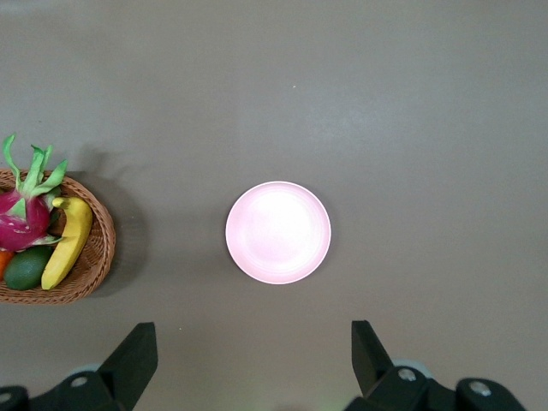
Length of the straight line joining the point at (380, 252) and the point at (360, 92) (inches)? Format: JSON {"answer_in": 12.0}
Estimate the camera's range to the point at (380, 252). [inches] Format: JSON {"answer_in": 25.4}
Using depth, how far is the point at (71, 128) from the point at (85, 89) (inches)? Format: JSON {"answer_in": 3.1}
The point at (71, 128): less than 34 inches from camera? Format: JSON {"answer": true}
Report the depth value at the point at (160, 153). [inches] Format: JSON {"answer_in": 24.6}
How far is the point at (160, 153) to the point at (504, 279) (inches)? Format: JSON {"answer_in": 28.1}
